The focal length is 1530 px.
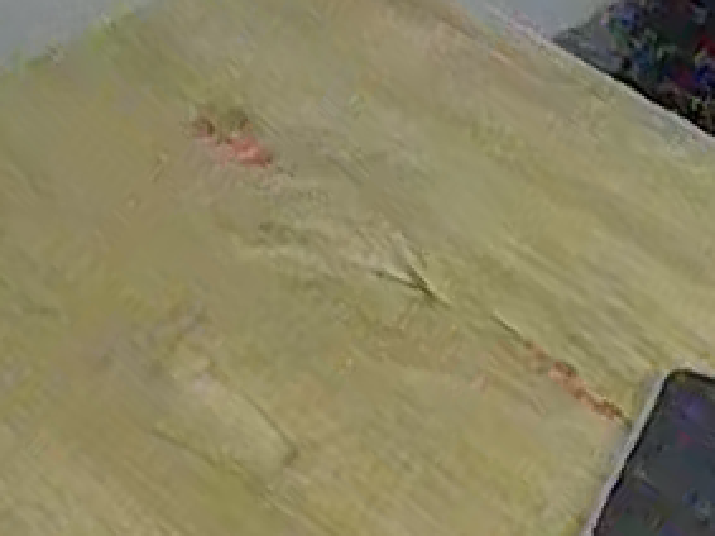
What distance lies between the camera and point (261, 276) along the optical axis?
90.6 cm

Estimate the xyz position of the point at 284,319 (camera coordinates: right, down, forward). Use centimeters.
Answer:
(-4.2, 3.0, 88.2)

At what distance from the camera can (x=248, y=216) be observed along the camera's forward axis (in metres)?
0.94

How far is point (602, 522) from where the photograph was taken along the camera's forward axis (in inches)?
29.43

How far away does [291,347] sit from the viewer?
0.86 m

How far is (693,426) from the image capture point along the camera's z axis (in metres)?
0.79

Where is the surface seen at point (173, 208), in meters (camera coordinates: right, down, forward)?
(-0.111, -0.036, 0.937)

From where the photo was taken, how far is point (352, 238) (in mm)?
941

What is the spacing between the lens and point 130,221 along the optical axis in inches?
36.32

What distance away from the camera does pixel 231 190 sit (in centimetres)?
96.8

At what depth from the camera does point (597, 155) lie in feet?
3.55

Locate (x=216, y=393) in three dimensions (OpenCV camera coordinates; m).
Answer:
(-0.076, 0.067, 0.829)
